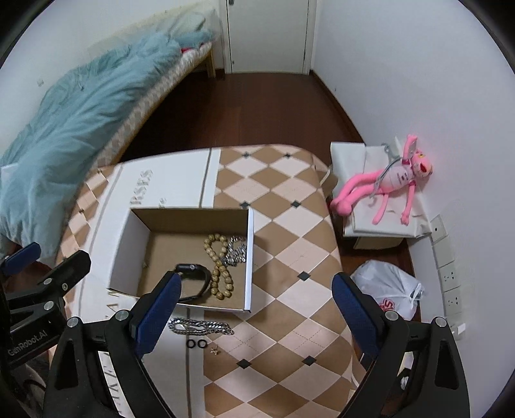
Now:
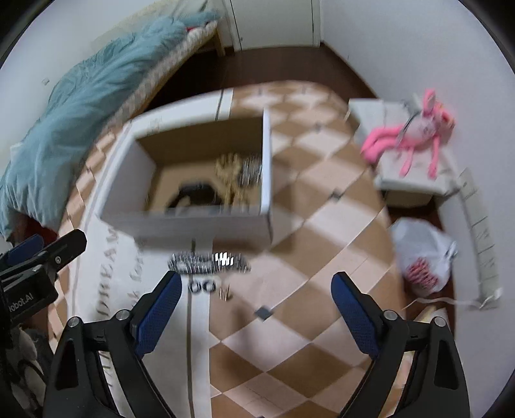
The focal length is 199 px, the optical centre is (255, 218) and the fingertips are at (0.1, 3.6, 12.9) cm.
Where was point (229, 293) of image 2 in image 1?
[218, 350]
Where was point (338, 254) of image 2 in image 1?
[301, 323]
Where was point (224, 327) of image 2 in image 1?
[215, 372]
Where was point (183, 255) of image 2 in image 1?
[180, 318]
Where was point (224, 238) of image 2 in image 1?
[213, 309]
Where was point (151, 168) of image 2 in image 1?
[146, 234]
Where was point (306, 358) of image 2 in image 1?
[275, 393]
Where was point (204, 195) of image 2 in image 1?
[197, 274]
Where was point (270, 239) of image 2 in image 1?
[248, 314]
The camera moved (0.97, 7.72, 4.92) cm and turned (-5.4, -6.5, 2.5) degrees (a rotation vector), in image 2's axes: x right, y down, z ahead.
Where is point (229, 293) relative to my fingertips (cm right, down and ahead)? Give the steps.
Match in image 1: (218, 350)
Lens distortion: too large to triangulate
Depth ≈ 18.5 cm
Right of the camera ≈ -2.6 cm
Down from the camera ≈ 7.4 cm
Offset = (right, down, depth) − fingertips = (-2.6, 7.4, 18.5) − (0.1, 3.6, 12.9) = (-2.7, 3.8, 5.6) cm
If I closed now, would that point be between the fingertips? no
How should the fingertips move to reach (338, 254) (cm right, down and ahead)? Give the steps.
Match in image 1: (301, 323)
Lens distortion: too large to triangulate
Depth ≈ 18.4 cm
Right of the camera ≈ 8.2 cm
Down from the camera ≈ 3.5 cm
Offset = (right, down, depth) − fingertips = (8.2, 3.5, 18.4) − (0.1, 3.6, 12.9) = (8.1, -0.1, 5.5) cm
If I closed now, would that point be between the fingertips? no
